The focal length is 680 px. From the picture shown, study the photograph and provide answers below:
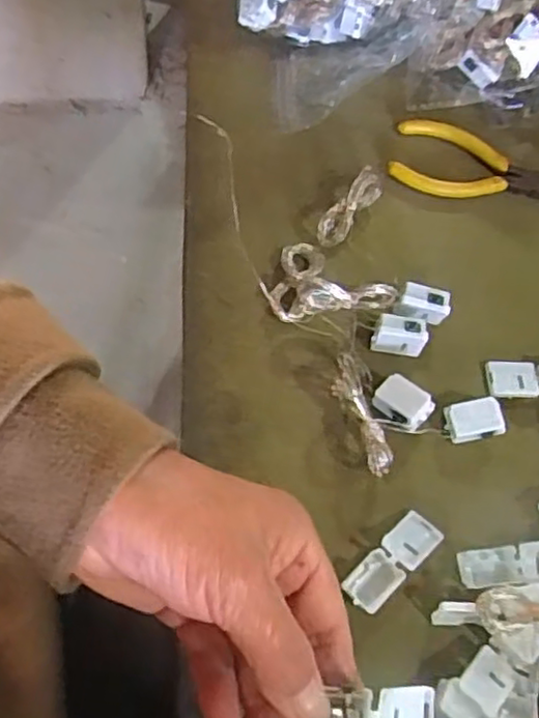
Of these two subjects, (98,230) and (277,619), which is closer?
(277,619)

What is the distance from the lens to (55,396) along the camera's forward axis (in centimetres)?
24.3

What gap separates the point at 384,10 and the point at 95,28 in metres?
0.83

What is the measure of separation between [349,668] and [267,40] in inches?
14.44

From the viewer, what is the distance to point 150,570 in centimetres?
23.2

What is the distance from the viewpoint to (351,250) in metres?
0.40

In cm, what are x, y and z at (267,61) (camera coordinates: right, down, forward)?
(-0.2, -19.1, 44.1)

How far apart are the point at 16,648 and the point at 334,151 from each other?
35.4 centimetres

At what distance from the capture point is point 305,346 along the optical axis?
371 millimetres

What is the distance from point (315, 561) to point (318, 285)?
14.5cm

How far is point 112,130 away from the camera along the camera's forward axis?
48.50 inches

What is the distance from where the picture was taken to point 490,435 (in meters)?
0.36

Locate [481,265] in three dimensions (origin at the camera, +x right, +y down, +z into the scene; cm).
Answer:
(12.1, -5.4, 40.5)

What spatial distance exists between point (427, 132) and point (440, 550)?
0.818 feet

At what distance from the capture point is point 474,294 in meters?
0.40

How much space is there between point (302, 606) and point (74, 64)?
110.1cm

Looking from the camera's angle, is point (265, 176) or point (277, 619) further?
point (265, 176)

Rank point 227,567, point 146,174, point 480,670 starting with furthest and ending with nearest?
point 146,174 > point 480,670 > point 227,567

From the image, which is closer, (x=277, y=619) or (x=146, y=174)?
(x=277, y=619)

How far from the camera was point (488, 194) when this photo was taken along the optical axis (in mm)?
420

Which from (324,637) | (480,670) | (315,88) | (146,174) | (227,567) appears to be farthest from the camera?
(146,174)

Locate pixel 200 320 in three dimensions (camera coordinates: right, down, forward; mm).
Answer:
(-38, -21, 374)

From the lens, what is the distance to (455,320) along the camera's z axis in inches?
15.28
